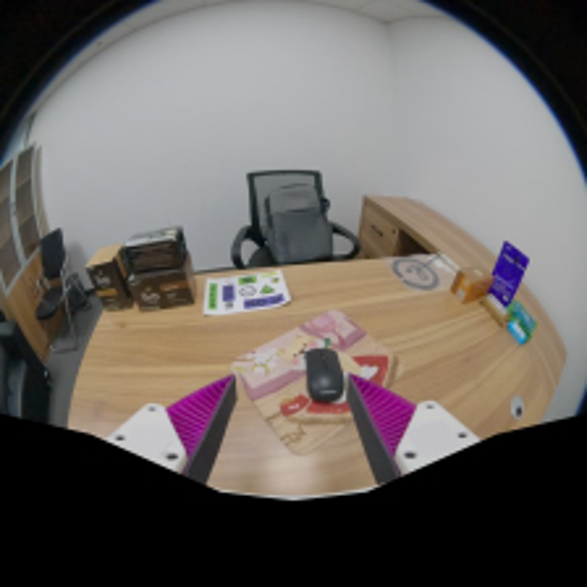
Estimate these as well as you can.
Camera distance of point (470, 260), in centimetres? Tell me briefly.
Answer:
The range from the camera to point (470, 260) is 73.6 cm.
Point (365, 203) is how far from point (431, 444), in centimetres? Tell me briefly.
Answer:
Going straight from point (431, 444) to point (365, 203) covers 144.7 cm.
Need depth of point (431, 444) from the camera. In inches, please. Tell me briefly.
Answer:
In camera coordinates, point (431, 444) has a depth of 2.5 in.
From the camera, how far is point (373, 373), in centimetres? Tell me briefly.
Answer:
In this image, the depth of point (373, 373) is roughly 36.9 cm.
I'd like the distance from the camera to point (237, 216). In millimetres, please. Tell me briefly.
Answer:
Point (237, 216) lies at roughly 1580 mm from the camera.
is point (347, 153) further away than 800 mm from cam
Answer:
yes
